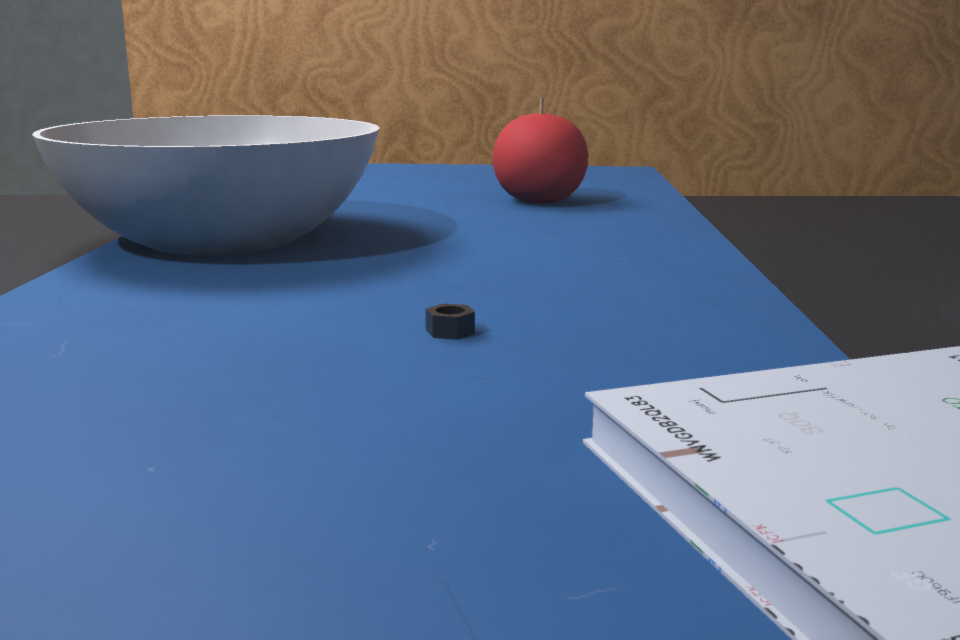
(1) Which is nearer to us in this shot, the bowl at (x=209, y=180) or pixel (x=383, y=120)? Tell me briefly.
Solution: The bowl at (x=209, y=180) is nearer.
(2) Which one's further back, the nut at (x=450, y=321) or pixel (x=380, y=49)? Tell me briefly.
Solution: The farther one is pixel (x=380, y=49).
(3) How far is pixel (x=180, y=174) from me, looking through this camera? Tell me briefly.
Solution: I'd say 40 centimeters.
(4) I'd like the distance from the camera to pixel (x=935, y=582). Tell me briefly.
Solution: About 16 centimeters from the camera.
